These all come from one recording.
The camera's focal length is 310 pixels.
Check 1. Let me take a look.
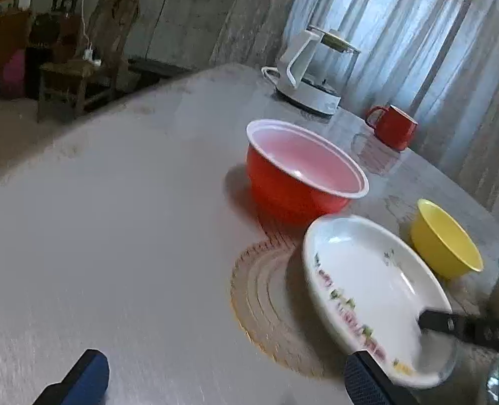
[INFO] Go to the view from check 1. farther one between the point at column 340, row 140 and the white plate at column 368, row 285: point at column 340, row 140
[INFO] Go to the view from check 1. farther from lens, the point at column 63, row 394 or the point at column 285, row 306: point at column 285, row 306
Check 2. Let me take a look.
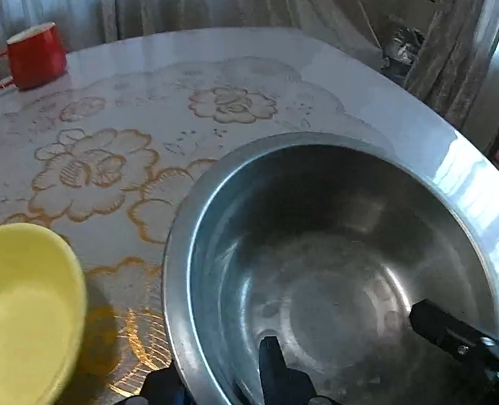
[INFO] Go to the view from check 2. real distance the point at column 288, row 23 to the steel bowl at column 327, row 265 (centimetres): 156.3
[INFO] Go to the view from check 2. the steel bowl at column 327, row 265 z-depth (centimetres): 17.5
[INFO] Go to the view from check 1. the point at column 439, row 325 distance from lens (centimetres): 19.0
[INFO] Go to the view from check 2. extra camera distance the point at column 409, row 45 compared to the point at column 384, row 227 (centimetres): 172.5
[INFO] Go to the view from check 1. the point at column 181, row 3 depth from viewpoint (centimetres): 168.2
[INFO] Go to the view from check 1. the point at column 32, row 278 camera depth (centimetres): 13.8
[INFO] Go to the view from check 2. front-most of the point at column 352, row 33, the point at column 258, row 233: point at column 258, row 233
